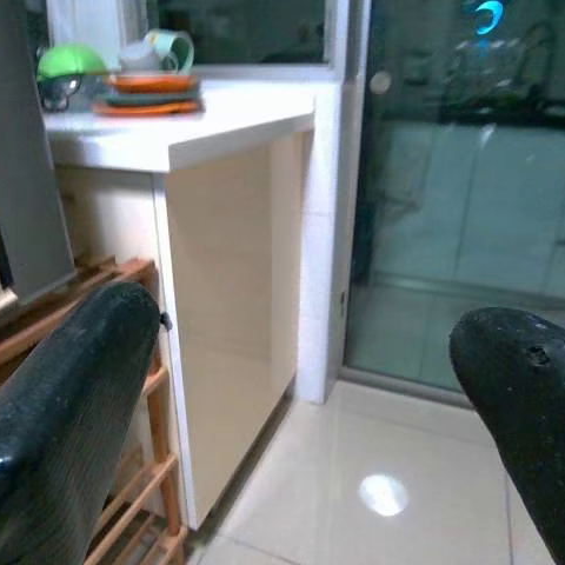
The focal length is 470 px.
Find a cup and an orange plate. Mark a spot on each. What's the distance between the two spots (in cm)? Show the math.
Cup: pixel (171, 44), depth ~ 87.5 cm
Orange plate: pixel (126, 82), depth ~ 86.1 cm
Offset across the image ~ 11.1 cm
Depth offset = 87.5 - 86.1 = 1.4 cm
Distance = sqrt(offset across the image**2 + depth offset**2) = sqrt(11.1**2 + 1.4**2) = 11.2 cm
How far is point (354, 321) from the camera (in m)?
1.29
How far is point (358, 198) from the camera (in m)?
1.16
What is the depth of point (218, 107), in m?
1.00
